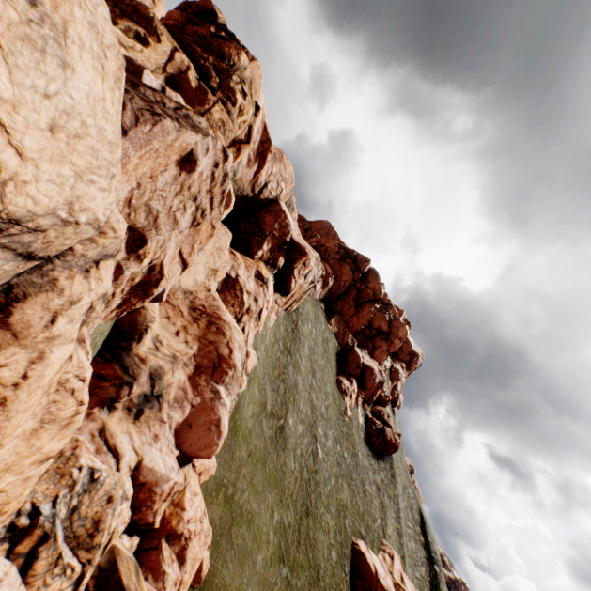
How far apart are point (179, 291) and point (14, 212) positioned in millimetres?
11865

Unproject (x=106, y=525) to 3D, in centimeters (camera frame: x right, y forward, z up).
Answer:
(-508, 815, -619)

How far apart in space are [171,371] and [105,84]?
1026cm

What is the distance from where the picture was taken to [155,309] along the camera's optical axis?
37.5 ft

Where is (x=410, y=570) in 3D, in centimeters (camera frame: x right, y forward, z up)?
(1923, 5051, -4611)

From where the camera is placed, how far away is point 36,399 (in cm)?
386

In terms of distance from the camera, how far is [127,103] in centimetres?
578

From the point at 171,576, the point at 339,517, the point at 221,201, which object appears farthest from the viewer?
the point at 339,517

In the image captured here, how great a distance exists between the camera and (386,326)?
6081 centimetres

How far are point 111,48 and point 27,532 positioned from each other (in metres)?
9.02

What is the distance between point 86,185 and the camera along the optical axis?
295cm

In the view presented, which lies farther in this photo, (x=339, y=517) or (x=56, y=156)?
(x=339, y=517)

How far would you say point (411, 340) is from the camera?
247 feet

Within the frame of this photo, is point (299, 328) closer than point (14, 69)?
No

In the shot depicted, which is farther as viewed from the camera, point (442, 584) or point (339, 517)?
point (442, 584)

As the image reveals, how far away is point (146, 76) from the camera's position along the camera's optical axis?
27.1 feet

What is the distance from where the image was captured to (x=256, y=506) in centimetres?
1993

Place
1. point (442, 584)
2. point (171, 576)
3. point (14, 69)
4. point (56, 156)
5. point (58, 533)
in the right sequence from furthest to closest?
point (442, 584) → point (171, 576) → point (58, 533) → point (56, 156) → point (14, 69)

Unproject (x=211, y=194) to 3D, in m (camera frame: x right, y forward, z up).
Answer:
(-2.63, 9.47, 3.20)

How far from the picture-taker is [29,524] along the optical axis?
644 centimetres

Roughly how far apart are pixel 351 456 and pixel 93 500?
123ft

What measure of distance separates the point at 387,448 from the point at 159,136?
177 feet

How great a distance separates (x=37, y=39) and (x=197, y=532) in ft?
59.3
